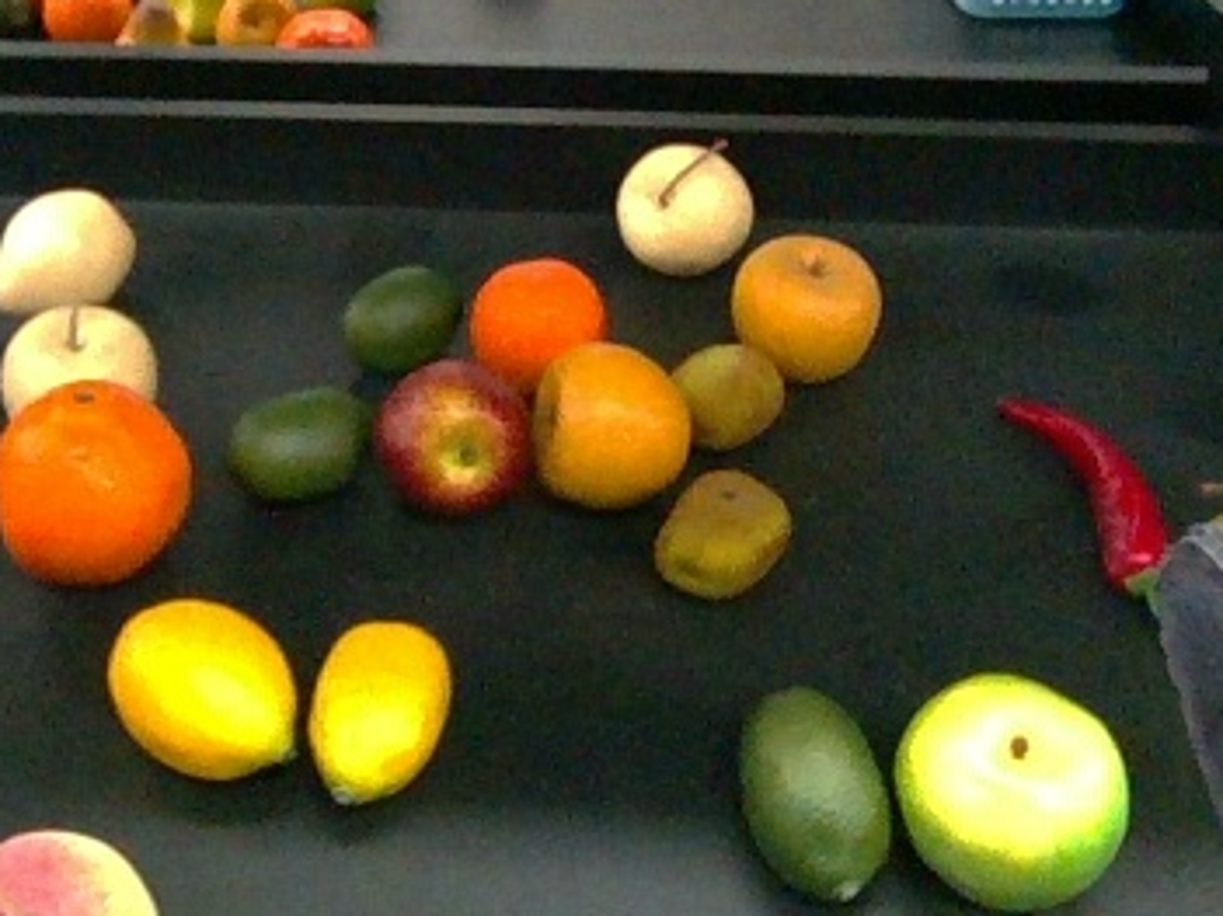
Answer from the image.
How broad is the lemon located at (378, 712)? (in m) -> Probably around 0.059 m.
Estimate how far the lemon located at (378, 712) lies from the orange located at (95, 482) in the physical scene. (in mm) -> My estimate is 181 mm.
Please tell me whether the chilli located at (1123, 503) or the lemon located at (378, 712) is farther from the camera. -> The chilli is the more distant one.
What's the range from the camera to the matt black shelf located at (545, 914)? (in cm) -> Maybe 54.4 cm.
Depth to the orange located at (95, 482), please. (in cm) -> It's roughly 65.9 cm from the lens.
